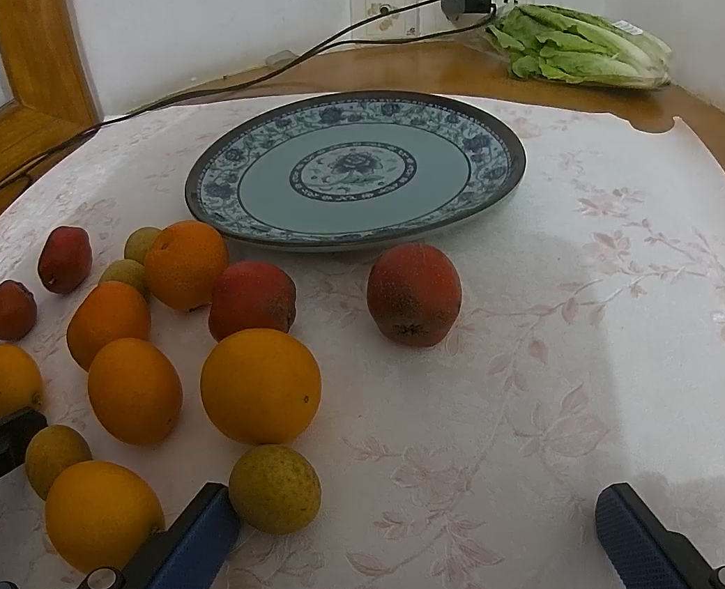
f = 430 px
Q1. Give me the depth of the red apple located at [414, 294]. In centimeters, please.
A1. approximately 12.7 centimeters

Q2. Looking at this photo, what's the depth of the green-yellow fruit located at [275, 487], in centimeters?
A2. approximately 9.6 centimeters

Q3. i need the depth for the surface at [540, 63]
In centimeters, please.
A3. approximately 37.3 centimeters

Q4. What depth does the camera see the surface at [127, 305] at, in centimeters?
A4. approximately 13.8 centimeters

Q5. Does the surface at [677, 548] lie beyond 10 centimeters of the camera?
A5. no

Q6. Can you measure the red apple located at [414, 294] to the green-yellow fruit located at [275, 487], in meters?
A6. approximately 0.067 meters

